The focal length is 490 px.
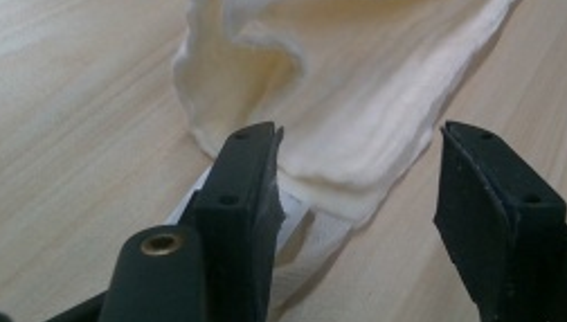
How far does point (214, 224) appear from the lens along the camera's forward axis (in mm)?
71

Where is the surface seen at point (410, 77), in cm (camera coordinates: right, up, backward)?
(5.1, 3.3, -19.0)

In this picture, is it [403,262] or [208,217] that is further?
[403,262]

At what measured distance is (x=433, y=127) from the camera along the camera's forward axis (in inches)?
6.97

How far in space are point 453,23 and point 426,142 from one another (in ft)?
0.22

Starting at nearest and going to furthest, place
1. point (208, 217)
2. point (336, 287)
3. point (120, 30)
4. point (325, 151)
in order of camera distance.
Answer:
point (208, 217) < point (336, 287) < point (325, 151) < point (120, 30)

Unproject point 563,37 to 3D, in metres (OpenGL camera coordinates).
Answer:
(0.133, 0.058, -0.219)

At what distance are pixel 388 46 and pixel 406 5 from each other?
0.02 meters

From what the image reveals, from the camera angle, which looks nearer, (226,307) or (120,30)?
(226,307)

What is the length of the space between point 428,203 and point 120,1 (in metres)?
0.14

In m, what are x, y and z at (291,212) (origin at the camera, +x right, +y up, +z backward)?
(0.003, -0.015, -0.150)

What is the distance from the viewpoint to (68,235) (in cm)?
13.9

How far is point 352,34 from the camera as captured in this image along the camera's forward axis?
0.19m

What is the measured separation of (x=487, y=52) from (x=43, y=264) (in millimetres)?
183

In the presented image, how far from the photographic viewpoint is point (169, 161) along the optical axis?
0.513ft

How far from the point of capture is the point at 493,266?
7.2 centimetres

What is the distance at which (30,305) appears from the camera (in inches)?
5.05

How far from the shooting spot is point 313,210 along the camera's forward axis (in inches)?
5.97

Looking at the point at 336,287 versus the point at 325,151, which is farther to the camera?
the point at 325,151

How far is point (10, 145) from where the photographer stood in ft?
0.50

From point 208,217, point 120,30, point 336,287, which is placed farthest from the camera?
point 120,30

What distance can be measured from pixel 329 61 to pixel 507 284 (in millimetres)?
124

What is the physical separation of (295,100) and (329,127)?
1.5 centimetres
